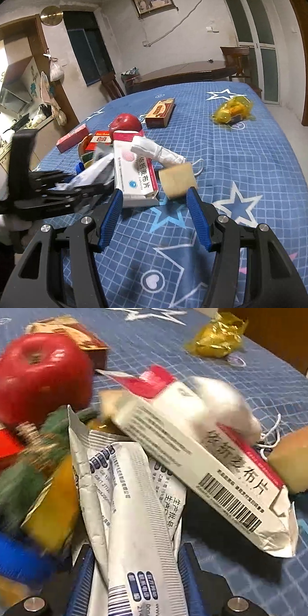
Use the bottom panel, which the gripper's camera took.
The picture puts the long white wrapper seen at 132,555 at a depth of 88 mm.
The picture puts point 113,503 at a depth of 102 mm.
The depth at point 93,525 is 98 mm.
Of the two, the white medicine box seen at 205,476 and point 219,524, the farther is point 219,524.
A straight line from point 93,525 to the long white wrapper seen at 132,555 would be 20 mm long.
